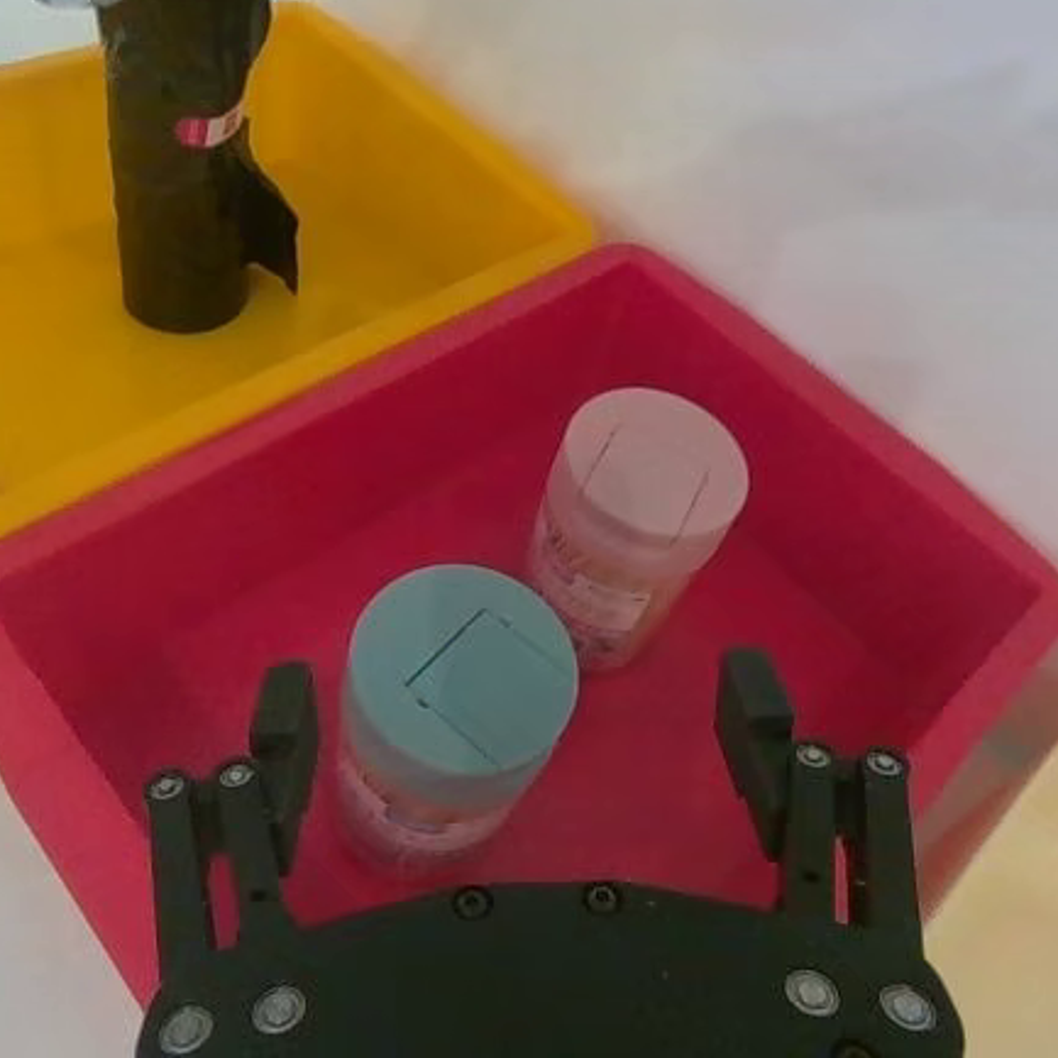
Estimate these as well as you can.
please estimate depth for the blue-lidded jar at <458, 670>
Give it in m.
0.199m
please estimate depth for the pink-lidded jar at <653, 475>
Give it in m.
0.243m
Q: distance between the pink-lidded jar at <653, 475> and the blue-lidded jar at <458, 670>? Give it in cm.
7.7cm
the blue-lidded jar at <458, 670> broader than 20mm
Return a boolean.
true
